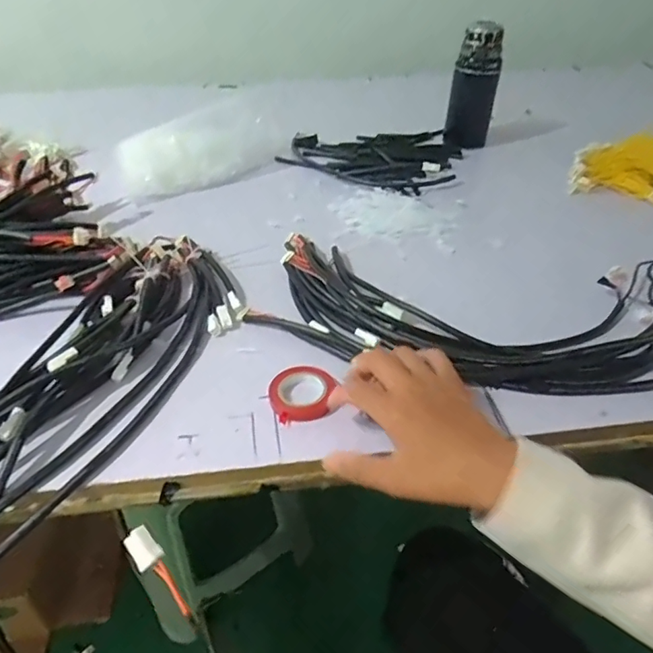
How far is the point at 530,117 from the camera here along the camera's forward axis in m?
1.088

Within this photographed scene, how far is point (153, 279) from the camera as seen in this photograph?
54.7 centimetres

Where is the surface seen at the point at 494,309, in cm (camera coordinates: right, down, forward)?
(27.5, -2.8, 82.6)

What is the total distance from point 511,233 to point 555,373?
524 mm

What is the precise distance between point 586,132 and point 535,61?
159 mm

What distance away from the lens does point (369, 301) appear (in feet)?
1.799

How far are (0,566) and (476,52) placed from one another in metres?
1.266

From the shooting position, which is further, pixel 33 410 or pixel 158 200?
pixel 158 200

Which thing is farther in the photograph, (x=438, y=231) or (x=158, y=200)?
(x=158, y=200)

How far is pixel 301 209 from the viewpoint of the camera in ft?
2.464

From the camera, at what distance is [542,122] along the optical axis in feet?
3.511

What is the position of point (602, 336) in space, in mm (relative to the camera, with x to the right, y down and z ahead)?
(268, 9, 490)

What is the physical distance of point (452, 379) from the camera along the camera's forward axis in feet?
1.262

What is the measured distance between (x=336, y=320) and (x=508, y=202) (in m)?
0.500

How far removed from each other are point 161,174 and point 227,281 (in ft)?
1.049

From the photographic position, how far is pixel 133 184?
2.646ft

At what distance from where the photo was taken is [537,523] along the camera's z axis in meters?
0.325

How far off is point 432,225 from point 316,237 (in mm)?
166

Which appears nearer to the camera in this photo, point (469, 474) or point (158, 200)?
point (469, 474)

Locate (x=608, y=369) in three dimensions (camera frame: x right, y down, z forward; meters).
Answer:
(0.259, 0.039, 0.462)

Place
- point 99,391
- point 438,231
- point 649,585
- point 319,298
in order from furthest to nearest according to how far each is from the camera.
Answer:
point 438,231 → point 319,298 → point 99,391 → point 649,585

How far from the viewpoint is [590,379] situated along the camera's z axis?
458 millimetres

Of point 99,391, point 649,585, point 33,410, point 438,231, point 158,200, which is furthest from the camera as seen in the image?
point 158,200
